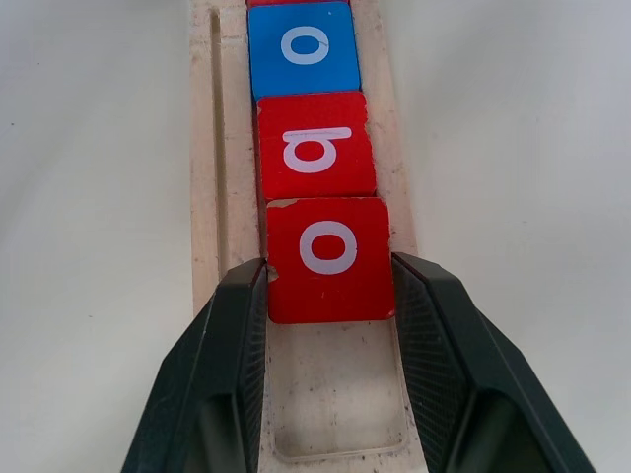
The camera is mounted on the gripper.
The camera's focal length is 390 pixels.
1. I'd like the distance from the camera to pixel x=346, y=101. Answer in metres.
0.109m
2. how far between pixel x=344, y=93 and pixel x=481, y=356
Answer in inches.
3.1in
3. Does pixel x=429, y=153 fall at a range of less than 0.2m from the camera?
yep
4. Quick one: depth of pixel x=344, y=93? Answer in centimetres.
11.0cm
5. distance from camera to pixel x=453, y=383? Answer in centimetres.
6.1cm
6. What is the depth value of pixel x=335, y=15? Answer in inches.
4.6in
